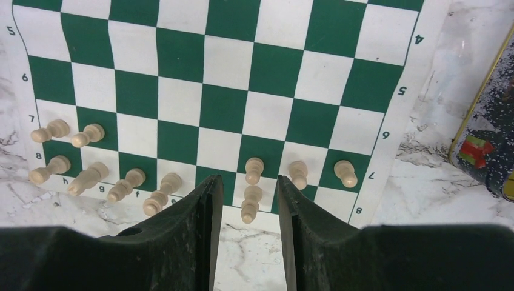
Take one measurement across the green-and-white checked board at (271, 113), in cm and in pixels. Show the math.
Real size ≈ 33.3 cm
Opposite edges: (21, 113), (408, 113)
Size in the image = 408 - 21 = 387 px
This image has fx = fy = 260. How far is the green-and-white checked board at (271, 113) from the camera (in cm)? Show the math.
Distance from the camera = focal length · real size / size in the image = 260 · 33.3 / 387 = 22.4 cm
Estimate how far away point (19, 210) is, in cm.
27.9
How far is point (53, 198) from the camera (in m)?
0.27
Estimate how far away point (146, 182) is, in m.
0.25
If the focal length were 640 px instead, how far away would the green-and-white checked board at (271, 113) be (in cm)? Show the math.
Distance from the camera = focal length · real size / size in the image = 640 · 33.3 / 387 = 55.1 cm
